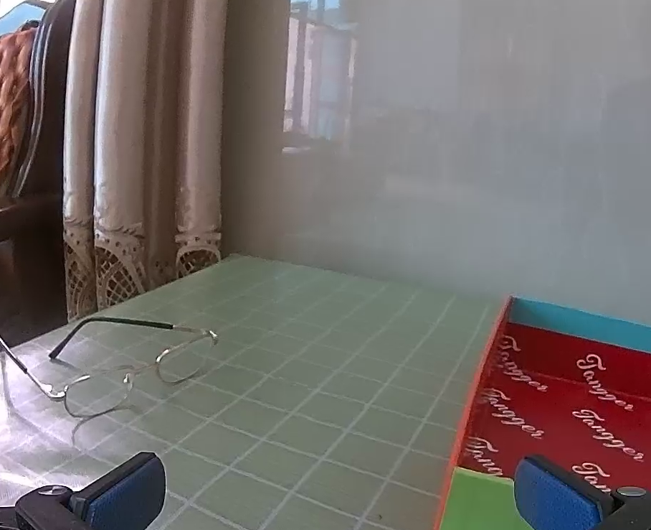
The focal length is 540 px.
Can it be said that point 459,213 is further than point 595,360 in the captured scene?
Yes

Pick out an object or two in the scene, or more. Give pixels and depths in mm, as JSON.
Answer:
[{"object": "shallow cardboard tray", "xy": [614, 408], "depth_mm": 337}, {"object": "green gridded table", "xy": [313, 393], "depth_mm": 344}]

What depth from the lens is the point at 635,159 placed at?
49.3 cm

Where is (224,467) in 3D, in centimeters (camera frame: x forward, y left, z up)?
(26.1, 5.3, -10.3)

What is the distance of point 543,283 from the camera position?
0.563m

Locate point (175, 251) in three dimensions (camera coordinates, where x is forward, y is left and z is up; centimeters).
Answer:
(69.7, 20.0, 2.0)

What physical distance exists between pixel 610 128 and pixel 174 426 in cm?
50.3

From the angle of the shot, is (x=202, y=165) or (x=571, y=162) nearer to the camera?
(x=571, y=162)

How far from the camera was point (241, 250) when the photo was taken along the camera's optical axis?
73.7 cm

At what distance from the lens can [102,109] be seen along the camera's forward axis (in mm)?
595

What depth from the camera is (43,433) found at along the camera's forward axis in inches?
10.62

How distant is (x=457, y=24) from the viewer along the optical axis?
0.554 meters

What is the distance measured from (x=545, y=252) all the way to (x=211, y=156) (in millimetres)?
419

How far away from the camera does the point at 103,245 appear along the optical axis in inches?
24.76

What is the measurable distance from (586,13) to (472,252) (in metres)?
0.305

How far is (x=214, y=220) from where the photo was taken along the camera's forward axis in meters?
0.688

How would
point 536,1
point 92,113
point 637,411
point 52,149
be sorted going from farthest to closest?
point 52,149
point 92,113
point 536,1
point 637,411

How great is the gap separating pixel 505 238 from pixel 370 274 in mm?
173
